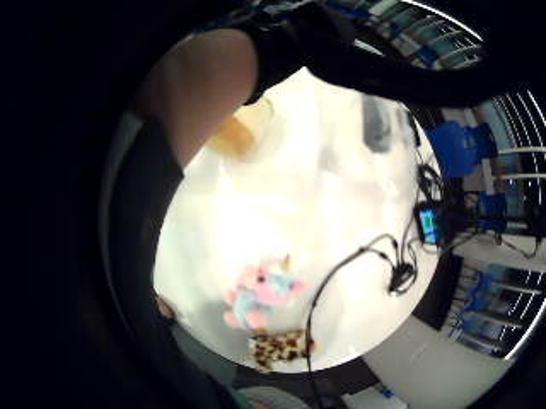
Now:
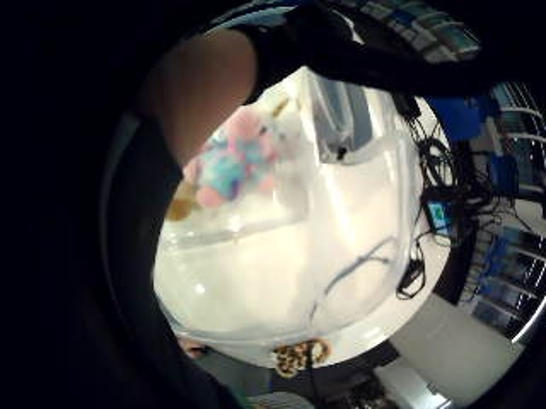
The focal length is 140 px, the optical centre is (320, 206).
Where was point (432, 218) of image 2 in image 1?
[422, 227]
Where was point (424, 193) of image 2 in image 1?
[416, 206]
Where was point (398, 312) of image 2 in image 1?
[383, 319]
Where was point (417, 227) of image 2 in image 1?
[409, 232]
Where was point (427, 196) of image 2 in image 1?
[418, 208]
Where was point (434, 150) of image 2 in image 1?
[427, 174]
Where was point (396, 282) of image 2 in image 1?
[388, 281]
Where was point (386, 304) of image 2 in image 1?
[377, 303]
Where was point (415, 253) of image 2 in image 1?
[407, 253]
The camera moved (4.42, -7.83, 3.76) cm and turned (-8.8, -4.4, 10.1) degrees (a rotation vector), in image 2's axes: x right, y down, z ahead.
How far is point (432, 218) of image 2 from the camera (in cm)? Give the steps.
In image 1: (422, 227)
Lens distortion: too large to triangulate
Depth by eye ~ 27.8 cm
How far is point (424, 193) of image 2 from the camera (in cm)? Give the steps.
In image 1: (416, 206)
Lens distortion: too large to triangulate
Depth by eye ~ 28.2 cm
